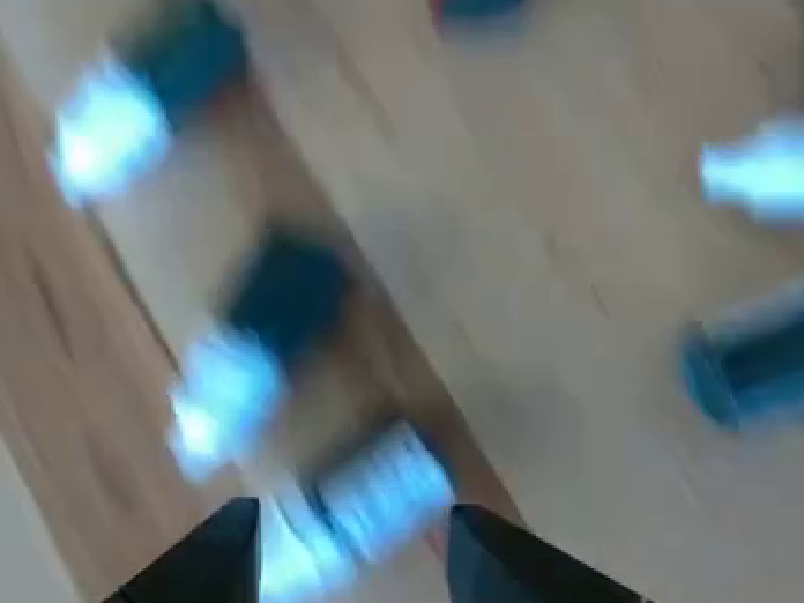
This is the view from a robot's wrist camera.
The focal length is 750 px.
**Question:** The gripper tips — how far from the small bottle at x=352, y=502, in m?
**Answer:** 0.021

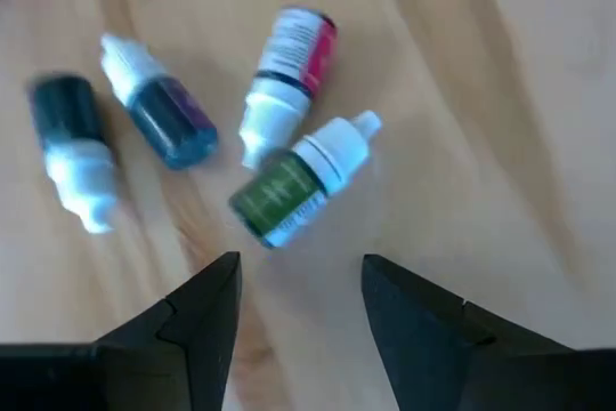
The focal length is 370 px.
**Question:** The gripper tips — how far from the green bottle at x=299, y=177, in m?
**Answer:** 0.030

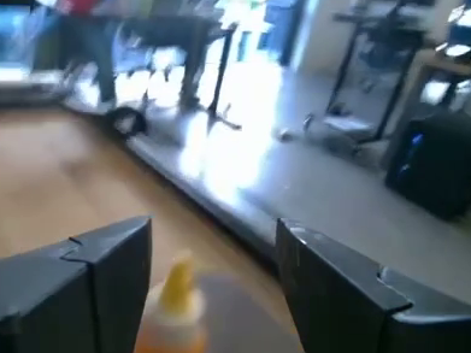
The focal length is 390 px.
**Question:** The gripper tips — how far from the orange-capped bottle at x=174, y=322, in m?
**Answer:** 0.083

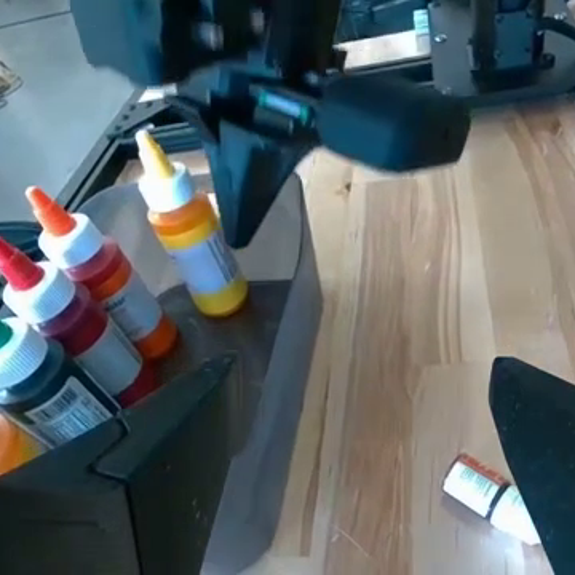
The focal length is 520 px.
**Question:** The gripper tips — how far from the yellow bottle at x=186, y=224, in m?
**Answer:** 0.192

